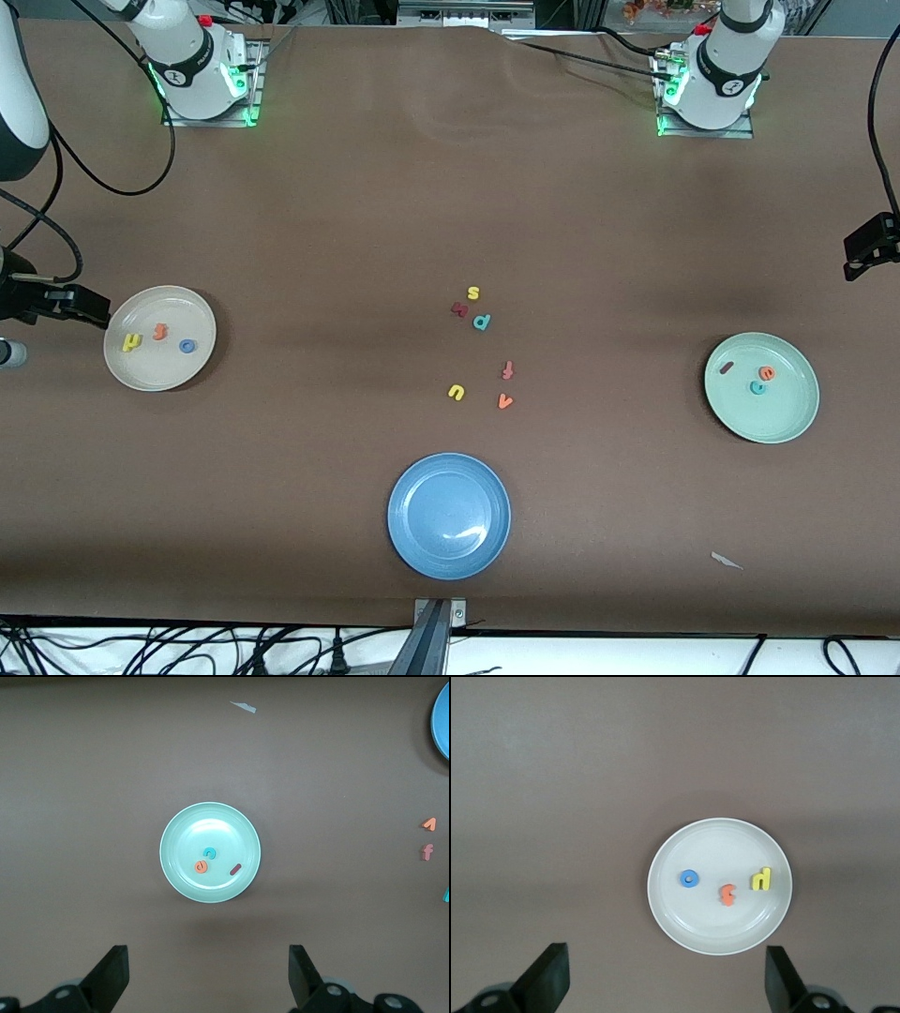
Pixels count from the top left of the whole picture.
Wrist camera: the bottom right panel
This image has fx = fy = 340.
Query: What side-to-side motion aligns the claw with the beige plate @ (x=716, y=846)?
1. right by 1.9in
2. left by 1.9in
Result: 1
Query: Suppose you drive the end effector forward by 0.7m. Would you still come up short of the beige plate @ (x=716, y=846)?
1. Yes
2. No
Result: 2
